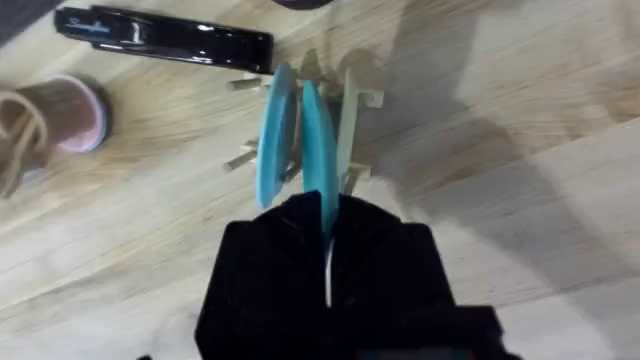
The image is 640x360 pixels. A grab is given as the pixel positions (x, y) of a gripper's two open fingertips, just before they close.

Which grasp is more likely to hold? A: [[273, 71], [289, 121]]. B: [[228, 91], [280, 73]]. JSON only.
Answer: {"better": "B", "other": "misses"}

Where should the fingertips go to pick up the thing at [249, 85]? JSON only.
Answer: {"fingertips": [[250, 67], [257, 100]]}

